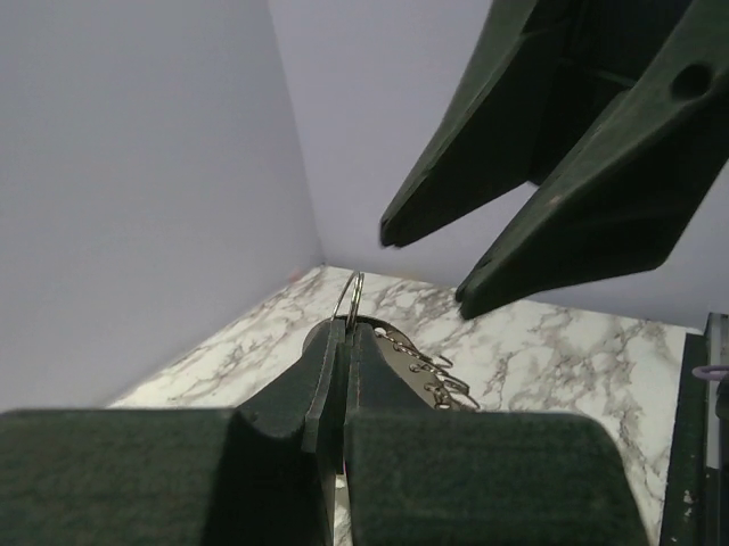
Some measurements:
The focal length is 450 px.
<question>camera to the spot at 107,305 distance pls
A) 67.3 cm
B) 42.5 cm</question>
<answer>A)</answer>
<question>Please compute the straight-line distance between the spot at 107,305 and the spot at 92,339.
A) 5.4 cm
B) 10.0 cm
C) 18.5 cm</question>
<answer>A)</answer>
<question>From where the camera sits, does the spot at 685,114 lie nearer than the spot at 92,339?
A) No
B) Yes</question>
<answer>B)</answer>
